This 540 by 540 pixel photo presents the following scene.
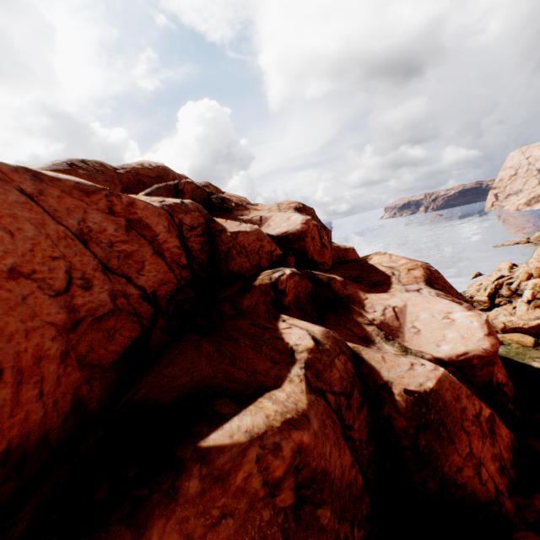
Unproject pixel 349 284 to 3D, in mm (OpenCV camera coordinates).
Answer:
(6580, 1219, 22281)

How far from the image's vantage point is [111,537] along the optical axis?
4.76m

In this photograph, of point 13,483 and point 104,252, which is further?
point 104,252

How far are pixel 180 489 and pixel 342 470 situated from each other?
20.6 ft

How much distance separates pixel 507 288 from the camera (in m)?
41.2

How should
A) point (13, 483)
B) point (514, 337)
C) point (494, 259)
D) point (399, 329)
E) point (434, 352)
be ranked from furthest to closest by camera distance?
point (494, 259)
point (514, 337)
point (399, 329)
point (434, 352)
point (13, 483)

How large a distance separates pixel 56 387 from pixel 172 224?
490 inches

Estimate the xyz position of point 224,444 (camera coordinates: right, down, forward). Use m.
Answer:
(-1.19, 4.50, 6.97)

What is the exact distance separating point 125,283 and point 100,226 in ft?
11.2

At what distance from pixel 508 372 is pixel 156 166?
1670 inches

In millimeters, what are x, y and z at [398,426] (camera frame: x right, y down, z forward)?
(5871, 7142, 12320)

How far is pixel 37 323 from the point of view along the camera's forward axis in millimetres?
9859

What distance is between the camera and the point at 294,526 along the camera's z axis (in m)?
7.54

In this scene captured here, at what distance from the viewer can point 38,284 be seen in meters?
10.7

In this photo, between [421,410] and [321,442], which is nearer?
[321,442]

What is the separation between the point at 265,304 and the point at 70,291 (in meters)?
10.1

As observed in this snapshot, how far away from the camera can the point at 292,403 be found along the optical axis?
30.6 ft

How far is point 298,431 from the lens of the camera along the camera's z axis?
26.3 feet

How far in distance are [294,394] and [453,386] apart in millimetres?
8628

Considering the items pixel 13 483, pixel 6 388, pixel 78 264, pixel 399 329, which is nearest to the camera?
pixel 13 483

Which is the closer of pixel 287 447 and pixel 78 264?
pixel 287 447

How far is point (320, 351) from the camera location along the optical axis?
42.4ft

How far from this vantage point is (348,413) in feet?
38.0
